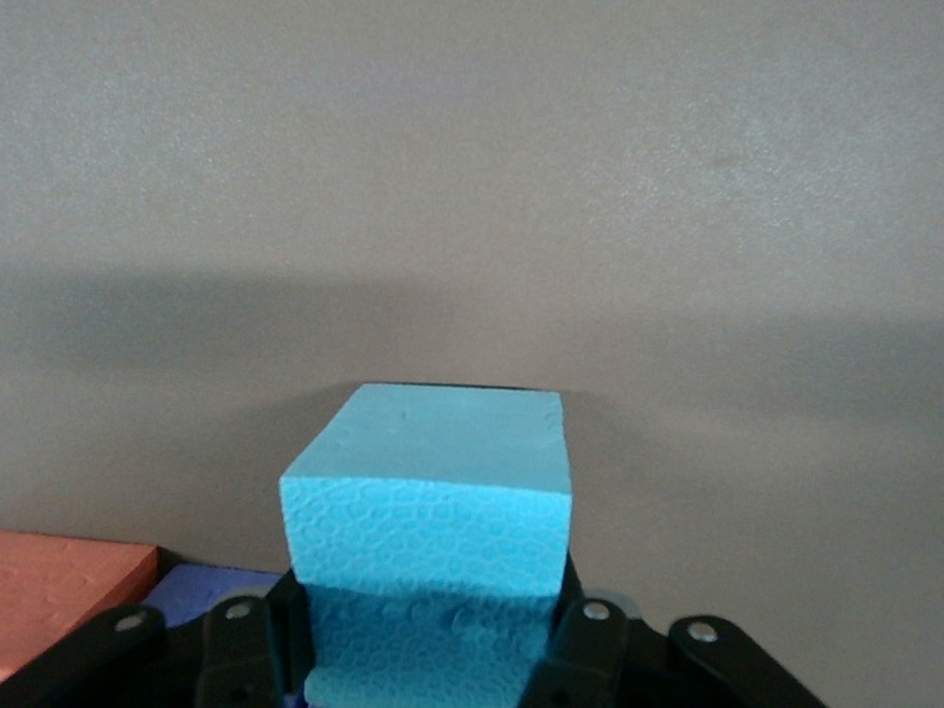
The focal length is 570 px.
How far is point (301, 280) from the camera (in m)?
0.175
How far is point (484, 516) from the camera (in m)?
0.113
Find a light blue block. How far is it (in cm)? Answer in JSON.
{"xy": [428, 500], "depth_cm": 11.3}
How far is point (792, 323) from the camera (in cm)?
17.4
